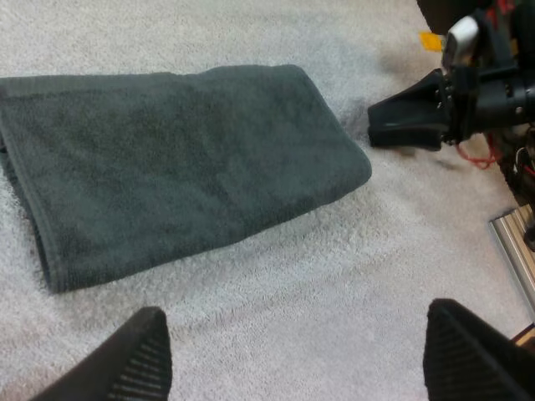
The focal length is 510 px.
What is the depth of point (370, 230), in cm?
47.8
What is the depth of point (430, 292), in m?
0.491
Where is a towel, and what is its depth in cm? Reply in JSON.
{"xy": [167, 167], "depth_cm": 38.2}
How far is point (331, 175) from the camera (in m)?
0.461
